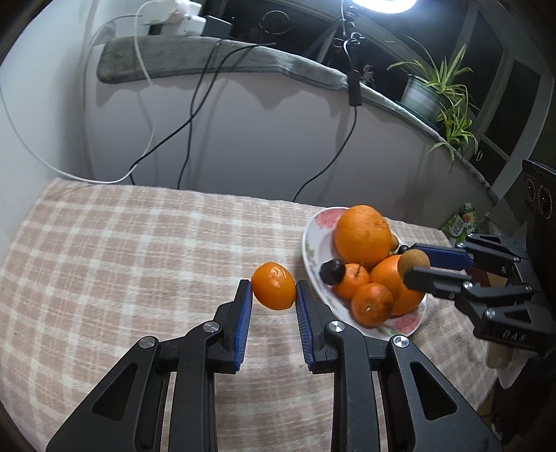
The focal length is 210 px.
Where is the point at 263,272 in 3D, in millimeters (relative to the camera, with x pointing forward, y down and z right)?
(116, 23, -6)

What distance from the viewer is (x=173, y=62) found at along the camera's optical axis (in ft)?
0.73

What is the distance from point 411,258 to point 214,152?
363mm

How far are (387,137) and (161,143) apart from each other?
442 millimetres

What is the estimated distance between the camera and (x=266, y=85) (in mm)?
291

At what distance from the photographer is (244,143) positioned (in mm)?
369

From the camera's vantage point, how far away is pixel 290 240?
251mm

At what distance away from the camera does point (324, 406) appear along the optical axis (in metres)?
0.13

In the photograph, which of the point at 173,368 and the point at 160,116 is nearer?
the point at 173,368

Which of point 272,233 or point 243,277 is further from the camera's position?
point 272,233

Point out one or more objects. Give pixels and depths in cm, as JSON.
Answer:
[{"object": "small orange", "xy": [274, 285], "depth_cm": 11.1}, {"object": "table", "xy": [122, 250], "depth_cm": 17.0}, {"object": "small dark fruit", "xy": [332, 271], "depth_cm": 18.6}]

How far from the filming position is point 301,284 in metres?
0.11

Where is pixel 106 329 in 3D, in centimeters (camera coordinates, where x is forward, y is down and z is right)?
(12.0, 8.0, -13.6)

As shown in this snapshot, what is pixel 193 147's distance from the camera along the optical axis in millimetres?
356

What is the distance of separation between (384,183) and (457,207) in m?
0.49

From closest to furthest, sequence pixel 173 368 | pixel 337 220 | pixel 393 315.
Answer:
pixel 173 368 → pixel 393 315 → pixel 337 220

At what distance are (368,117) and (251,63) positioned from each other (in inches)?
9.67

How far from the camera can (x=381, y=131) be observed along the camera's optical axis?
0.38 meters
